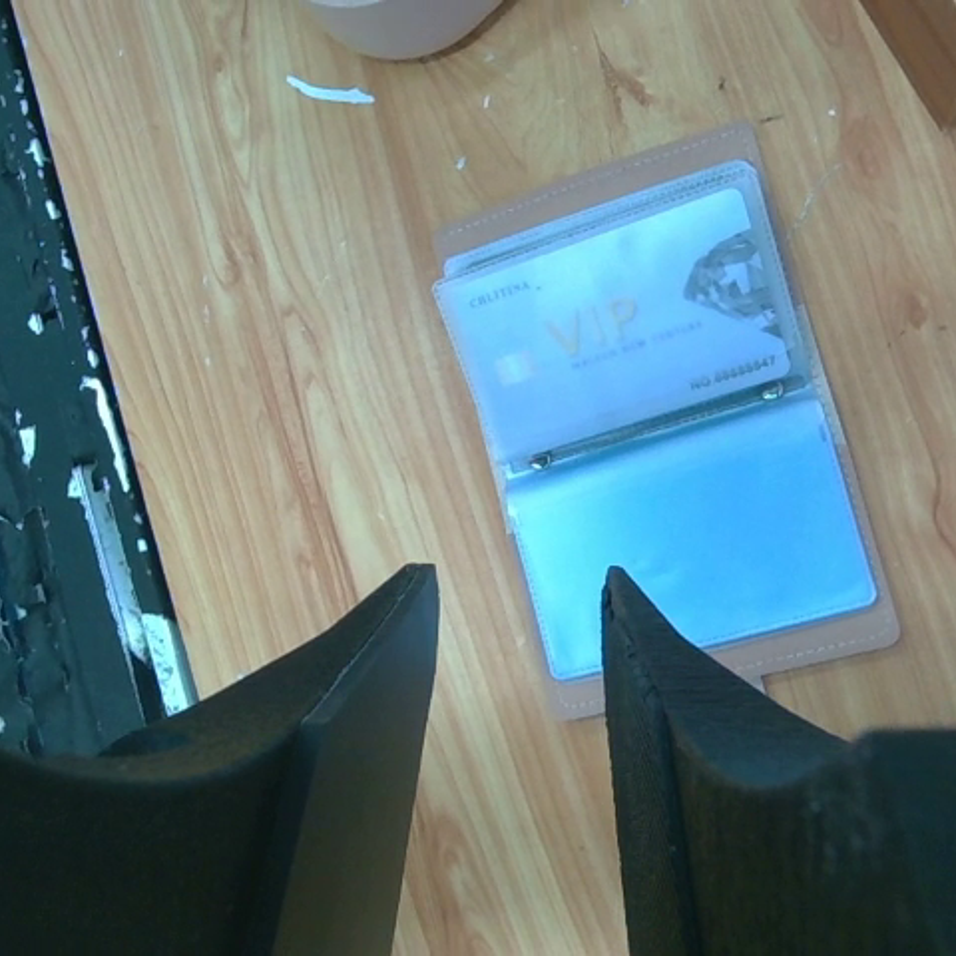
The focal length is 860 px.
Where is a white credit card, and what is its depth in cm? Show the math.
Position in the image: (614, 329)
Edges: (468, 377), (782, 273)
Size in pixels = √((782 - 468)² + (377 - 273)²) = 331 px
True size ≈ 9.4 cm
Distance from the camera = focal length × true size / size in pixels = 860 × 9.4 / 331 = 24.4 cm
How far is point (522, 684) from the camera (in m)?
0.271
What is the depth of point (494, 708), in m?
0.273
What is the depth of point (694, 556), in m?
0.248
